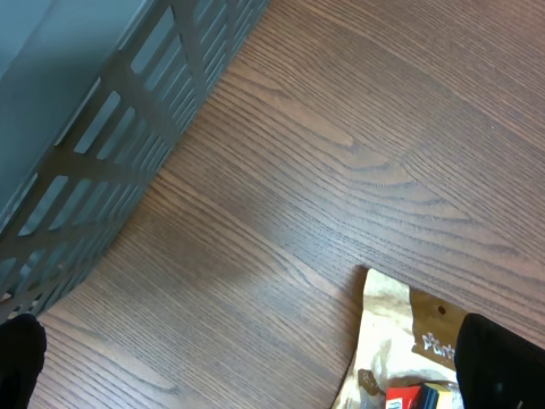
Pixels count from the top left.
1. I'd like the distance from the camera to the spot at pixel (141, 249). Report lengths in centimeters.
33.4 centimeters
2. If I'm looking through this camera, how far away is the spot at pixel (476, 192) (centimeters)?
36.2 centimeters
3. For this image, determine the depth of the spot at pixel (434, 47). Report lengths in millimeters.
361 millimeters
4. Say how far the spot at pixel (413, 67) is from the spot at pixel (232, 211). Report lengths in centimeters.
21.9 centimeters
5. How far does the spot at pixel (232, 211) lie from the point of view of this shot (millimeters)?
342 millimeters
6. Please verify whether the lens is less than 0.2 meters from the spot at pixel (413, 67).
nope
